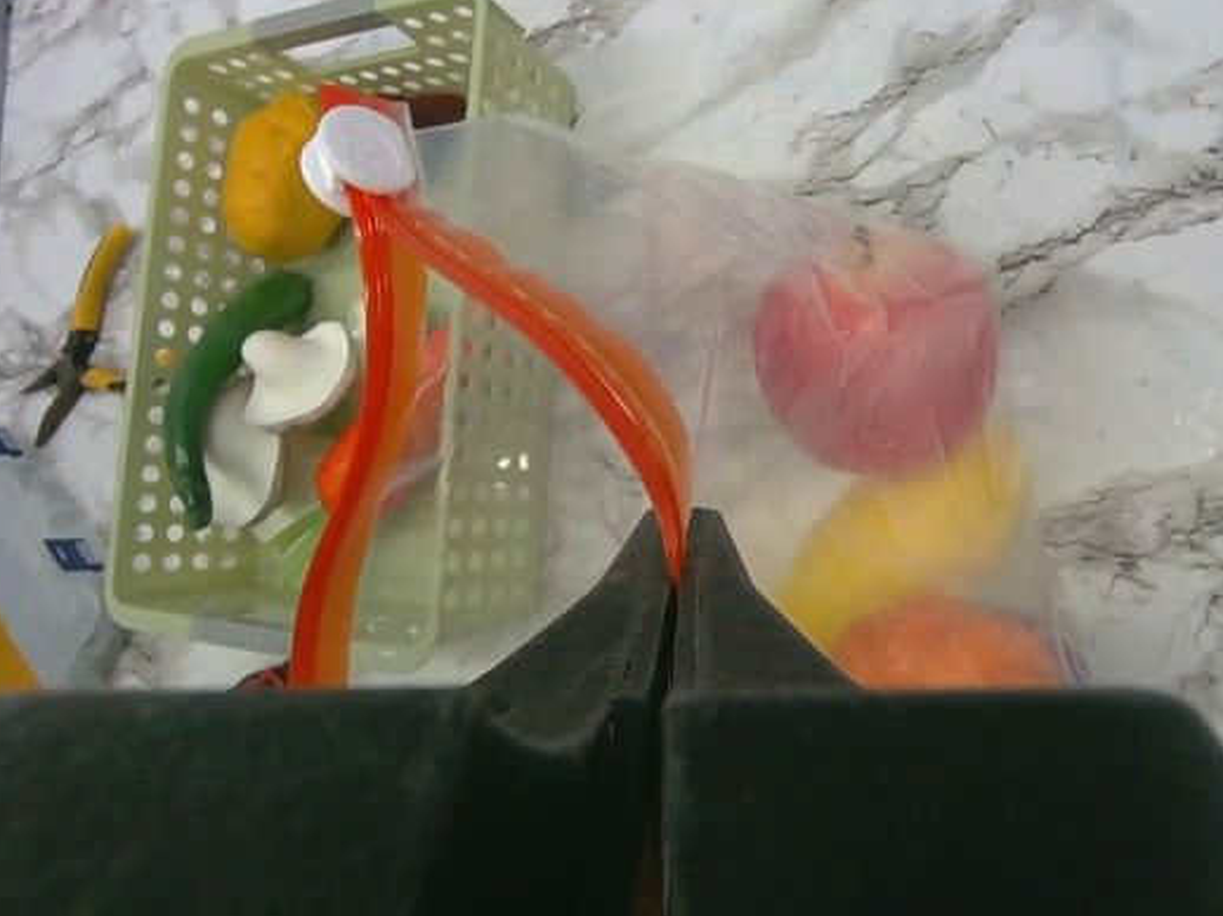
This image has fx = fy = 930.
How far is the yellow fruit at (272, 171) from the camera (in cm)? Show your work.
Real size ≈ 7.7 cm
Edges: (260, 110), (291, 260)
Size in the image = √((291 - 260)² + (260 - 110)²) = 153 px
Distance = focal length · real size / size in the image = 930 · 7.7 / 153 = 46.8 cm
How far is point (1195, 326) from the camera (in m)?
0.34
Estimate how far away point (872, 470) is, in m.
0.35
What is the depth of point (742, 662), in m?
0.09
